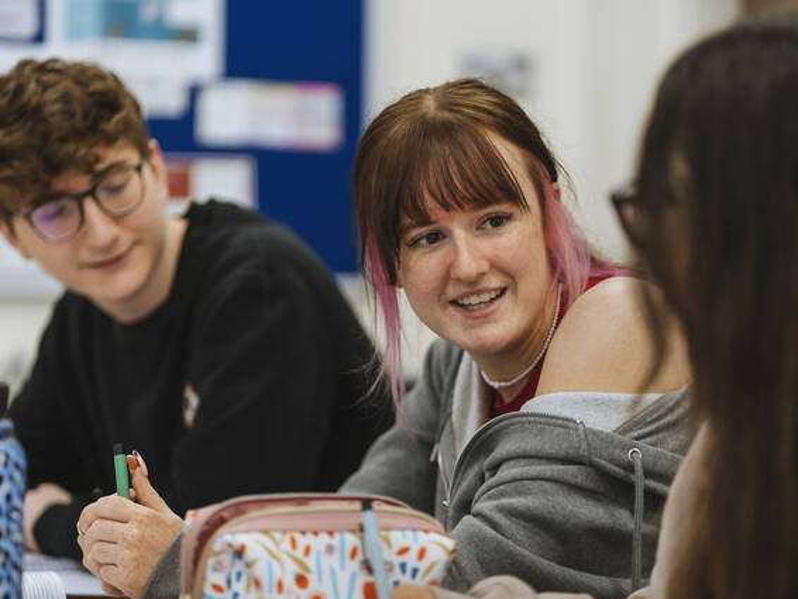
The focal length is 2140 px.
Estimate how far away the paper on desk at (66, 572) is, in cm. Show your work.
Opposite edges: (25, 552), (104, 597)
Real span ≈ 8.1 cm
Span in pixels = √((104 - 25)² + (597 - 552)²) = 91 px
Distance = focal length × real span / span in pixels = 2140 × 8.1 / 91 = 190.5 cm
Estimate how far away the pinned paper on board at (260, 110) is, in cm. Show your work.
Opposite edges: (195, 112), (343, 118)
Real span ≈ 21.8 cm
Span in pixels = √((343 - 195)² + (118 - 112)²) = 148 px
Distance = focal length × real span / span in pixels = 2140 × 21.8 / 148 = 315.2 cm
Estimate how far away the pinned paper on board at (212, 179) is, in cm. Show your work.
Opposite edges: (168, 184), (257, 180)
Real span ≈ 12.8 cm
Span in pixels = √((257 - 168)² + (184 - 180)²) = 89 px
Distance = focal length × real span / span in pixels = 2140 × 12.8 / 89 = 307.8 cm
